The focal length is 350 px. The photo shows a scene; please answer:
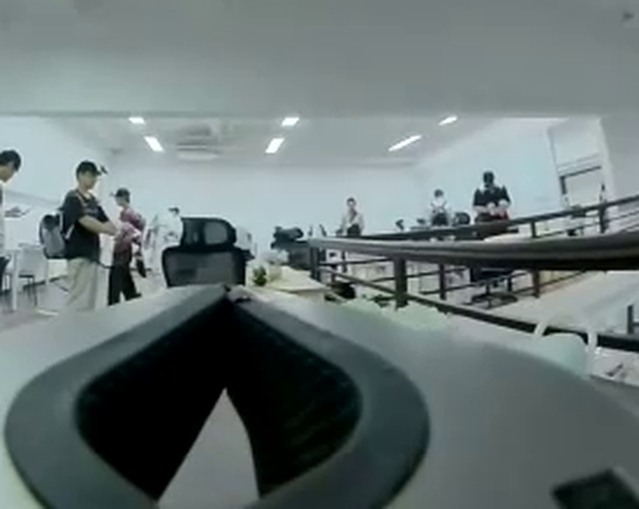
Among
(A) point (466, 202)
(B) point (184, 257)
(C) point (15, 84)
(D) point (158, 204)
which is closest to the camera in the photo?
(B) point (184, 257)

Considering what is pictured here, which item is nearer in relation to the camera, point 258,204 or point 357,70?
point 357,70

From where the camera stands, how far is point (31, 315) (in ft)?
10.885

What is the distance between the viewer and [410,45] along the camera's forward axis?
329.5 centimetres

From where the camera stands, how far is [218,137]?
4851 mm

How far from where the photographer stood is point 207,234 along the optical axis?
1744 mm

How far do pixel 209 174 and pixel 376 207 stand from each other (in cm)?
279.2

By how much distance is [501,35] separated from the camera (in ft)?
11.625

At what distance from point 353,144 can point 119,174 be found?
3.878m

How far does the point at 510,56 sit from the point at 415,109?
4.994 feet

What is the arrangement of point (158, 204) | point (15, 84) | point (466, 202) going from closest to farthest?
point (15, 84) → point (158, 204) → point (466, 202)

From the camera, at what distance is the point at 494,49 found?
3.563 m

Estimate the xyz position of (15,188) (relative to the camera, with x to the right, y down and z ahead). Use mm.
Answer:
(-3938, -551, 3511)

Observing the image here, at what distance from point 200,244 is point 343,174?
4.388 m

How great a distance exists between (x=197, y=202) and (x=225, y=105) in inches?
105.72

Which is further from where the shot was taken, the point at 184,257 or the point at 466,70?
the point at 466,70

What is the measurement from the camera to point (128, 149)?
4841 mm

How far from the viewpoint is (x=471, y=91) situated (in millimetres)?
3598

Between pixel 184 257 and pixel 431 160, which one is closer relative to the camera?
pixel 184 257

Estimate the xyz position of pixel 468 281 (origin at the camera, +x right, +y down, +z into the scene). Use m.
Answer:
(1.633, 0.347, 4.069)

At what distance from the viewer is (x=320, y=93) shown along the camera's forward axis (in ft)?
10.388

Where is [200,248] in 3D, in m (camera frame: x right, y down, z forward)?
(-0.575, -0.008, 1.697)

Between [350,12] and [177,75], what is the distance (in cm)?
192.8
